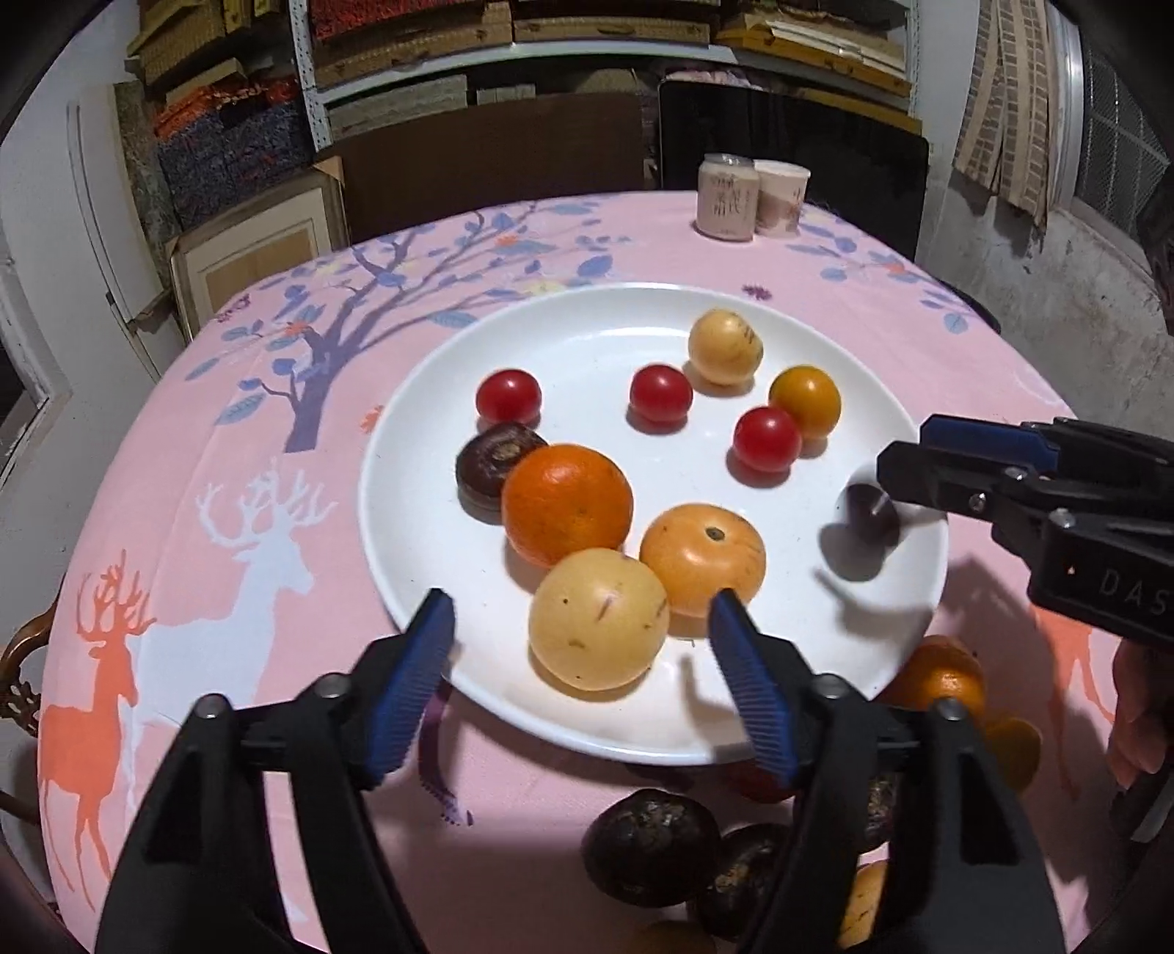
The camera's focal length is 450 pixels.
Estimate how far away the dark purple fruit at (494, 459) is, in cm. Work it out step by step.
Real size ~ 3.9 cm
Opposite edges: (467, 496), (521, 424)
Size in pixels = sqrt((521 - 467)**2 + (496 - 424)**2) = 90 px
Depth = focal length * real size / size in pixels = 450 * 3.9 / 90 = 19.5 cm
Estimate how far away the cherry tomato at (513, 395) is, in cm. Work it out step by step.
Real size ~ 3.1 cm
Opposite edges: (475, 397), (540, 395)
Size in pixels = sqrt((540 - 475)**2 + (397 - 395)**2) = 65 px
Depth = focal length * real size / size in pixels = 450 * 3.1 / 65 = 21.5 cm
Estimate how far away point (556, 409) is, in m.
0.23
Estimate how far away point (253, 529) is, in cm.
19.8
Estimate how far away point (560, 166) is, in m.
1.00
